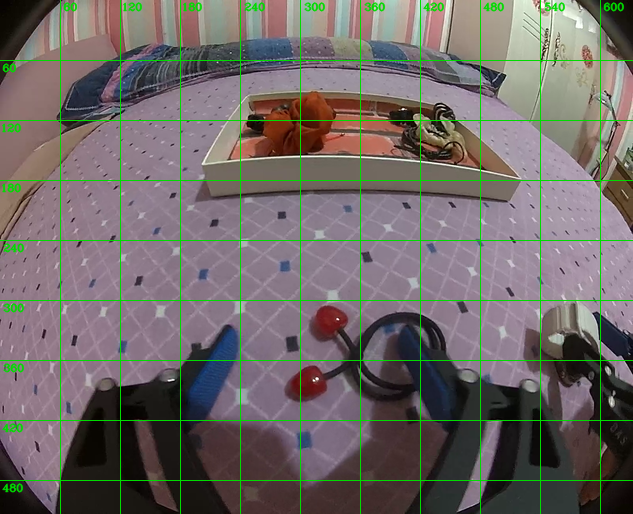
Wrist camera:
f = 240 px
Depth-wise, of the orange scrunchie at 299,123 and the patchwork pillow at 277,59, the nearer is the orange scrunchie.
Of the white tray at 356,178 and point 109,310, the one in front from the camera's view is point 109,310.
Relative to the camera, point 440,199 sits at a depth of 210 mm.
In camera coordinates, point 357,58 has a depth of 716 mm.
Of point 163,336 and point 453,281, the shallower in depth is point 163,336.
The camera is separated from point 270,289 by 143 mm.
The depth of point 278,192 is 204 mm.
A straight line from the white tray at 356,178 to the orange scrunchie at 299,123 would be 80 mm long.
